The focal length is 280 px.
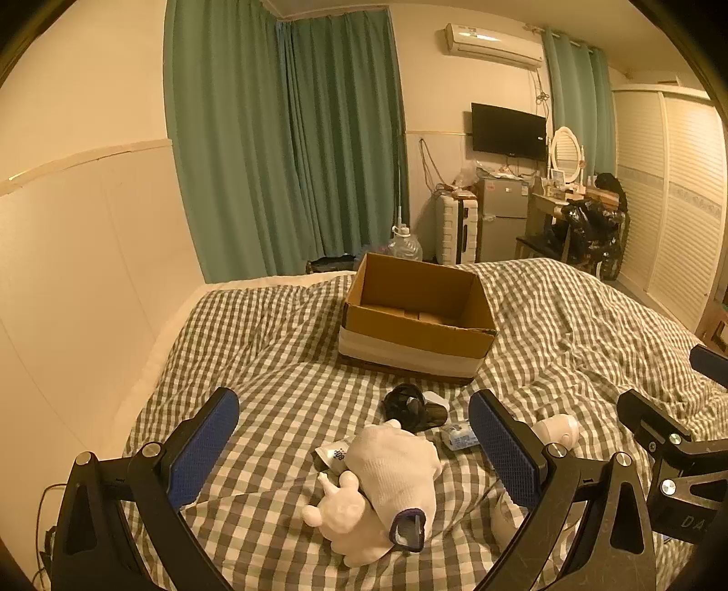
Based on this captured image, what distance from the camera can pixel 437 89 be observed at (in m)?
1.699

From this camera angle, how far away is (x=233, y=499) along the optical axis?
0.164m

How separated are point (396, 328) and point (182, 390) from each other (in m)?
0.396

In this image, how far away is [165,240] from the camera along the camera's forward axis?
2.288ft

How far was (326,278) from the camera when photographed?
0.887 metres

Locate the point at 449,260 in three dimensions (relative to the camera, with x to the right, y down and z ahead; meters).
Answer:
(0.740, -0.382, 2.041)

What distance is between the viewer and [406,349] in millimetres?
381

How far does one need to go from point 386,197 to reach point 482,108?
1202 mm

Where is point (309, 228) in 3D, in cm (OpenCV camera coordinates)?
(-38.6, -71.5, 236.3)

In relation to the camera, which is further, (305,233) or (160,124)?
(305,233)

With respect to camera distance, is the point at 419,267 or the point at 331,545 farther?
the point at 419,267

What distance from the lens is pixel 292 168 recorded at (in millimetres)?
2067

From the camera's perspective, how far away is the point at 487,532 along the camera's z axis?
0.501 ft

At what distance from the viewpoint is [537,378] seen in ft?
1.142

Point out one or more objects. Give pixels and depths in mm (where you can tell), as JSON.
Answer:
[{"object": "tissue pack", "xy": [459, 437], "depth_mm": 237}, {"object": "open cardboard box", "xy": [416, 314]}, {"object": "white sock", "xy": [396, 473], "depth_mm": 172}, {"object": "small tube", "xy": [334, 453], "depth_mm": 231}]

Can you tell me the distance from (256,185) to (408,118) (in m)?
1.422

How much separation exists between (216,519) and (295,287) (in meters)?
0.609

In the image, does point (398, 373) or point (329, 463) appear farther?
point (398, 373)
